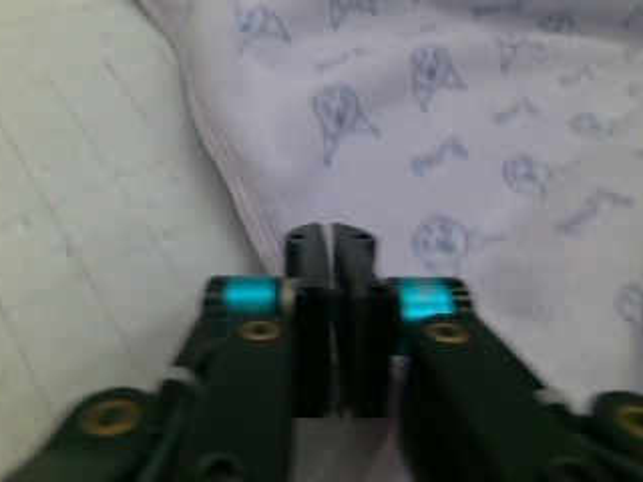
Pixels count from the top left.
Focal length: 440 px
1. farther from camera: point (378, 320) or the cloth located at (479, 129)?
The cloth located at (479, 129), I'd say.
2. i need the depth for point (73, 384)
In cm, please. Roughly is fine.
It's 9 cm away.
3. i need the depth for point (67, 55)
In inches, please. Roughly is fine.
The camera is 6 in from point (67, 55).
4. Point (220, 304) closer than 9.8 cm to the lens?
yes
